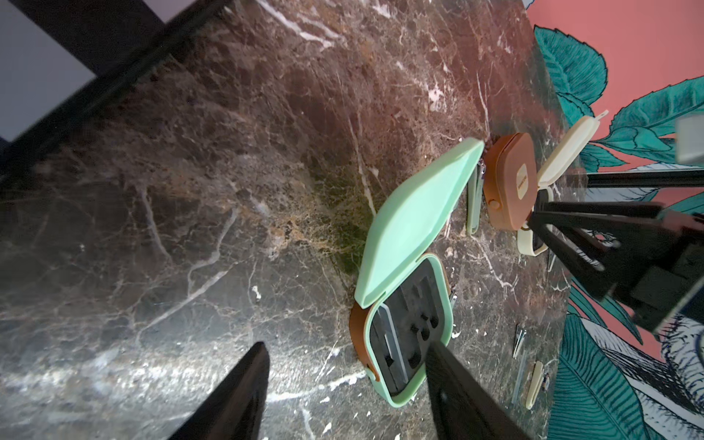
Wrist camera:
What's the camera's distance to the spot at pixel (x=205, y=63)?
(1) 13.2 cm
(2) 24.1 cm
(1)
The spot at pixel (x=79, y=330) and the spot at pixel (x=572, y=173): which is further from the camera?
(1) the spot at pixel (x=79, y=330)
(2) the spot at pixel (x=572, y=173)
(2)
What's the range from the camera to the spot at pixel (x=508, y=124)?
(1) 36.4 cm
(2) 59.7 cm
(1)
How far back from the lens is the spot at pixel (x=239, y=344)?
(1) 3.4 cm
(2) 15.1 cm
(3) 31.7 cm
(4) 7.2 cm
(2)
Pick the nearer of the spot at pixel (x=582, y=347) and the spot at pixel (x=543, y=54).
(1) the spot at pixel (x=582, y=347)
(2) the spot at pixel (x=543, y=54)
(2)
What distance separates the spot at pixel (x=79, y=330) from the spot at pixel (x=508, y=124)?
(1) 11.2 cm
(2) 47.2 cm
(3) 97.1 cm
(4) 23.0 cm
(2)
